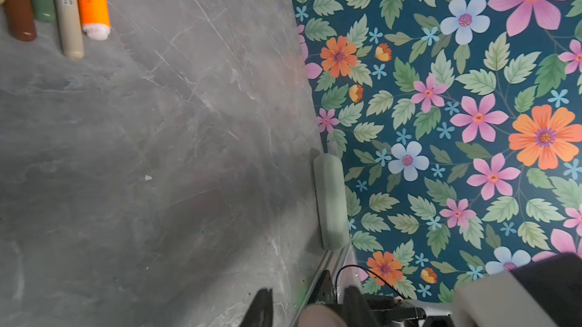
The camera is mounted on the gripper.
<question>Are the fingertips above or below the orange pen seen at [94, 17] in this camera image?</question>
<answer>below</answer>
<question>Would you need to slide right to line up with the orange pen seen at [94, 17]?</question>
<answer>no</answer>
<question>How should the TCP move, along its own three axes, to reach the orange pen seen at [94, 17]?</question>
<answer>left 13.8 centimetres; up 7.4 centimetres; forward 14.0 centimetres</answer>
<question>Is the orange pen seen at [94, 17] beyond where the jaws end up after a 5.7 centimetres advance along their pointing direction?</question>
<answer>yes</answer>
